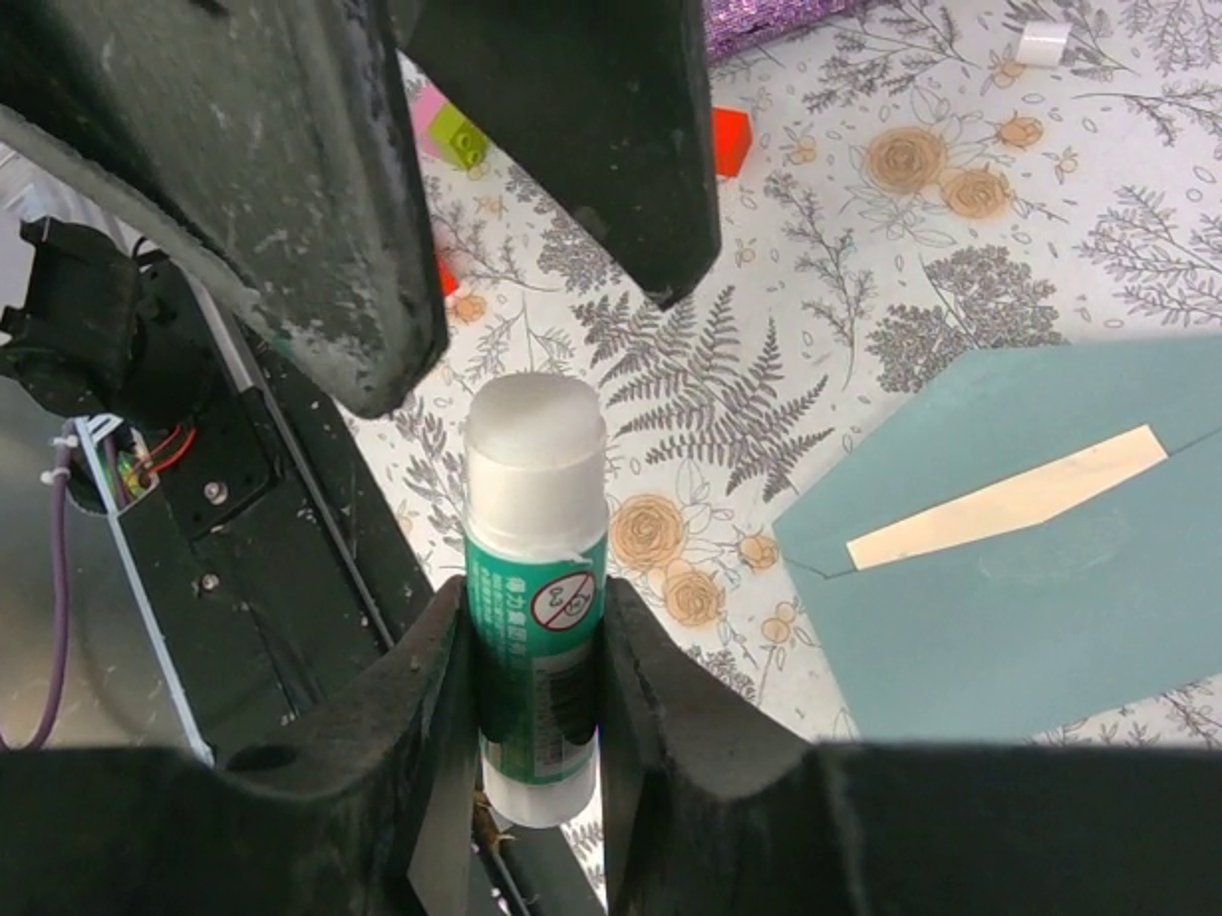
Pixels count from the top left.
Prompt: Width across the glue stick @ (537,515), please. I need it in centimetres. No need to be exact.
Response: 2

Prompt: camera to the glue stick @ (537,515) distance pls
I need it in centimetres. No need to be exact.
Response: 11

